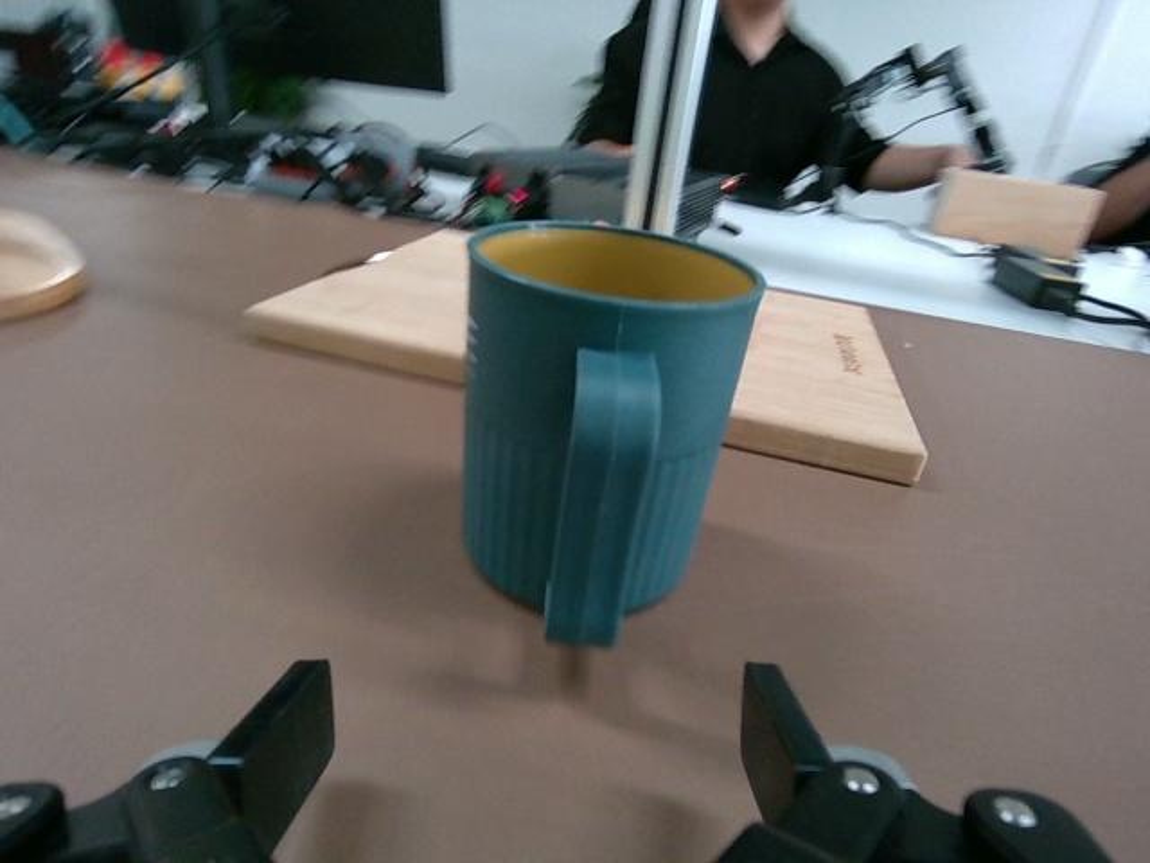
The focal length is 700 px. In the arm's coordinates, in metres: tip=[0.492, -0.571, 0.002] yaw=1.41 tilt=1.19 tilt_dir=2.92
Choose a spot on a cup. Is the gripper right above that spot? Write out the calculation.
Cup: pixel (602, 405)
Spot straight below the gripper: (534, 724)
Error right in the picture ≈ 0.006 m
Error up in the picture ≈ 0.015 m
Picture right, in the arm's axes = (cos(yaw), sin(yaw)) = (cos(1.41), sin(1.41)) = (0.160, 0.987)
Picture up, in the arm's axes = (-sin(yaw), cos(yaw)) = (-0.987, 0.160)
Move = error right · picture right + error up · picture up = 0.006 · (0.160, 0.987) + 0.015 · (-0.987, 0.160) = (-0.014, 0.008) m
New position = tip + move = (0.492, -0.571) + (-0.014, 0.008) = (0.478, -0.563) m
Distance to move = √((-0.014)² + 0.008²) = 0.016 m
Lined up (within 0.02 m)? 0.016 < 0.02, so yes
